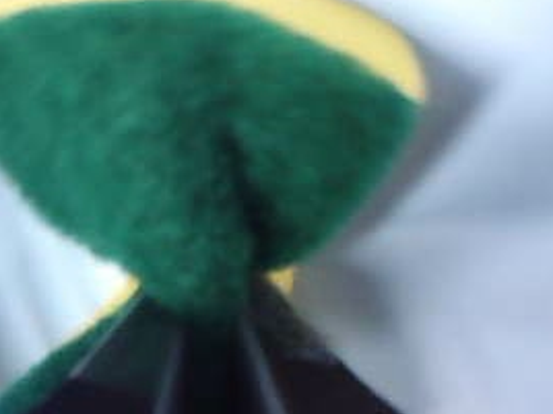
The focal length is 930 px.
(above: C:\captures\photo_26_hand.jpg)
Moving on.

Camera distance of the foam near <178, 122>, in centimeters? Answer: 15
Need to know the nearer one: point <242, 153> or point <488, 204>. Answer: point <242, 153>
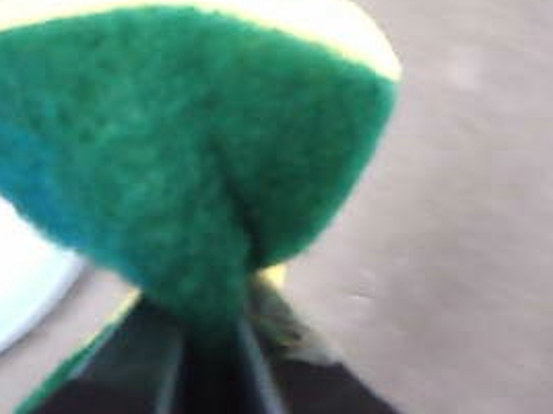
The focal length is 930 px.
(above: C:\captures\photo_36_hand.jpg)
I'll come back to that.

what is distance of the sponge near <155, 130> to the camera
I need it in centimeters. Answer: 10
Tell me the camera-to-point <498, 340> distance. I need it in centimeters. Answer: 42
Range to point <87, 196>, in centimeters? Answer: 11
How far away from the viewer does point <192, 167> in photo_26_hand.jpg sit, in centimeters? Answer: 15
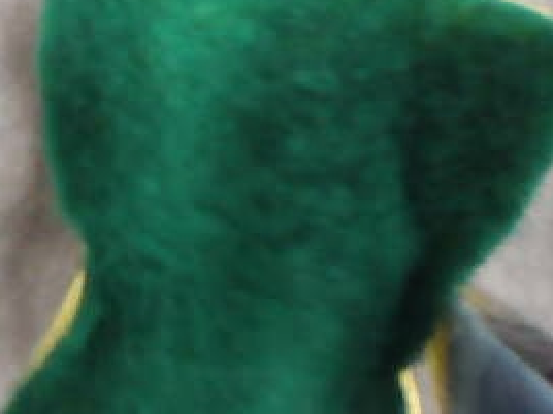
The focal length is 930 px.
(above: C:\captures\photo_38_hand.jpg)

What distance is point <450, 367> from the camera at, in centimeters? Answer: 13
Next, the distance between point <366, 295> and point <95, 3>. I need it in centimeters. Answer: 5
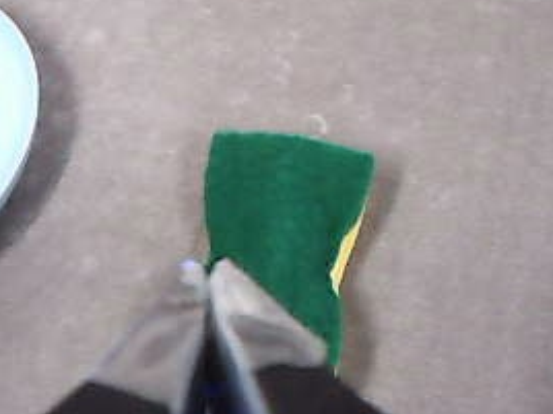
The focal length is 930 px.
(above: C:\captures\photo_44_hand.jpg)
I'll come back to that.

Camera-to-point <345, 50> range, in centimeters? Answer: 45
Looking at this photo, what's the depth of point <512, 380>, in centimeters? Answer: 35
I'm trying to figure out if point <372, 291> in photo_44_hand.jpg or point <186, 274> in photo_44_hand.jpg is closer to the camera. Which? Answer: point <186, 274> in photo_44_hand.jpg
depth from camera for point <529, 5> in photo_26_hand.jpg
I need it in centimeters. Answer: 17
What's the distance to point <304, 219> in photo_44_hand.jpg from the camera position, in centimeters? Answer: 36
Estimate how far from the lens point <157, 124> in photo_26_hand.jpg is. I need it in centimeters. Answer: 15
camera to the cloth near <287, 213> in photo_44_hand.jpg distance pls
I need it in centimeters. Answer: 36
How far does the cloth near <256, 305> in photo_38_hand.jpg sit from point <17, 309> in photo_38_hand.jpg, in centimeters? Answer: 5
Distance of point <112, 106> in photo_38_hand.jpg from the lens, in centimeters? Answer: 11
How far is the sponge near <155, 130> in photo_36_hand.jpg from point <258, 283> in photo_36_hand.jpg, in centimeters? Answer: 3
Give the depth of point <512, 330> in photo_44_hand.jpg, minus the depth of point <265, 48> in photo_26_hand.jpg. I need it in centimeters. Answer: 20
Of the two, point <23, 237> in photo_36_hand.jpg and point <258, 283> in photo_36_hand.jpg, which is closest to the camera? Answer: point <258, 283> in photo_36_hand.jpg
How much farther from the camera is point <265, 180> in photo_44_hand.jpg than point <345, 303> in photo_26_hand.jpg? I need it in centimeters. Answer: 16
